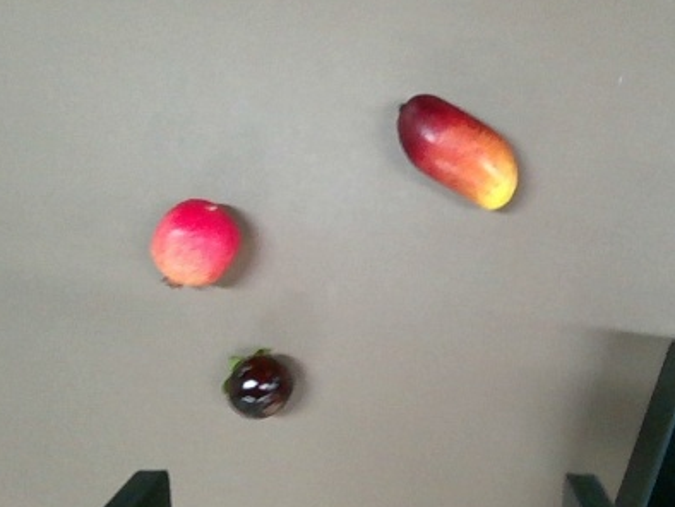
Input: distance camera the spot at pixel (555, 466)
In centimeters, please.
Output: 59.2 centimeters
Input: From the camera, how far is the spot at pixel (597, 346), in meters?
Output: 0.578 meters
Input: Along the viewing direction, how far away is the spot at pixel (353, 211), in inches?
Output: 24.8 inches
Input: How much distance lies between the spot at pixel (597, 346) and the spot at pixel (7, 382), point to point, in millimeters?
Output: 602 millimeters
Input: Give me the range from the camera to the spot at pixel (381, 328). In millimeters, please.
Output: 628 millimeters
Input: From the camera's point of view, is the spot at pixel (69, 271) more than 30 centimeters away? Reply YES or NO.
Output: YES
